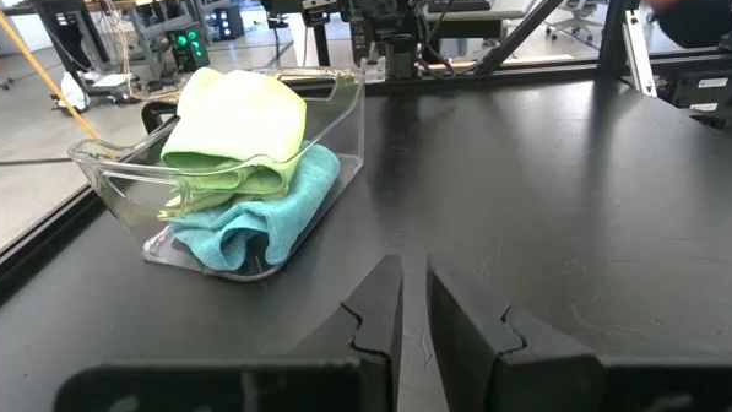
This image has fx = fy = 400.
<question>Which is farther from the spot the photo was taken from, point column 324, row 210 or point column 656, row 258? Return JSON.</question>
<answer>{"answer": "point column 324, row 210"}</answer>
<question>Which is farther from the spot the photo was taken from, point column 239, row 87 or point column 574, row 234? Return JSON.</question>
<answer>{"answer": "point column 239, row 87"}</answer>
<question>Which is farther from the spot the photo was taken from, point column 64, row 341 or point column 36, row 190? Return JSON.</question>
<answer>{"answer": "point column 36, row 190"}</answer>
